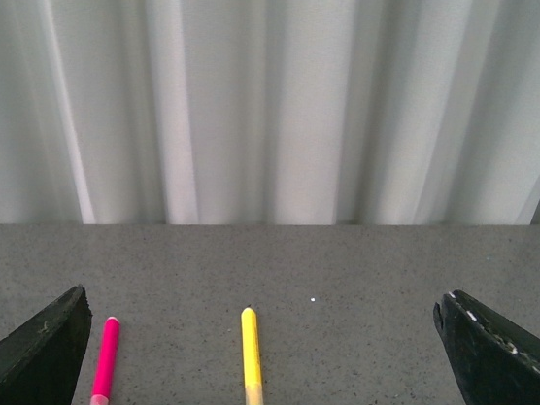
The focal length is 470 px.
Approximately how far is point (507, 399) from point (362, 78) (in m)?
0.58

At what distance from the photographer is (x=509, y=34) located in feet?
1.97

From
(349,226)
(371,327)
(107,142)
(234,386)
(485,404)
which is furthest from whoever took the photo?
(349,226)

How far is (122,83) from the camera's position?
607 mm

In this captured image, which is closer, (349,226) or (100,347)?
(100,347)

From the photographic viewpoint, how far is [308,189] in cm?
68.0

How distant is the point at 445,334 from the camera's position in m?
0.10

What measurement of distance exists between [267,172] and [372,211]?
0.17 metres

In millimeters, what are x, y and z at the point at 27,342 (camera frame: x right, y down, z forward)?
(-41, 24, 75)

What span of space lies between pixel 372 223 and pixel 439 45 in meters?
0.28

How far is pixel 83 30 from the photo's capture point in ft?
1.78

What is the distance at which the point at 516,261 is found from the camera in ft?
2.05

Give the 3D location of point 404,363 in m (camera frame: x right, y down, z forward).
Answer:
(0.128, 0.154, 0.454)

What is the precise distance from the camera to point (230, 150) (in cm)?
65.3

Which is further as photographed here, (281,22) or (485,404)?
(281,22)

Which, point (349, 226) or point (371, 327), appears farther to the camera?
point (349, 226)

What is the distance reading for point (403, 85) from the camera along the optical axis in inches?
24.19

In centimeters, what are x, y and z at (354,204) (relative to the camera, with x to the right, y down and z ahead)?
(13.0, 0.3, 73.7)

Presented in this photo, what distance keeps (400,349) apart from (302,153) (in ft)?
0.95

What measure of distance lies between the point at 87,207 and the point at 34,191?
0.10 meters

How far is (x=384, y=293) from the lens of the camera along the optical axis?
55.3cm

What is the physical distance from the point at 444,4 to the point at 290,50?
0.18 meters

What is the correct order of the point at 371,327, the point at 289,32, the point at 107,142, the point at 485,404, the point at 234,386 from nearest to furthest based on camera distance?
1. the point at 485,404
2. the point at 234,386
3. the point at 371,327
4. the point at 289,32
5. the point at 107,142
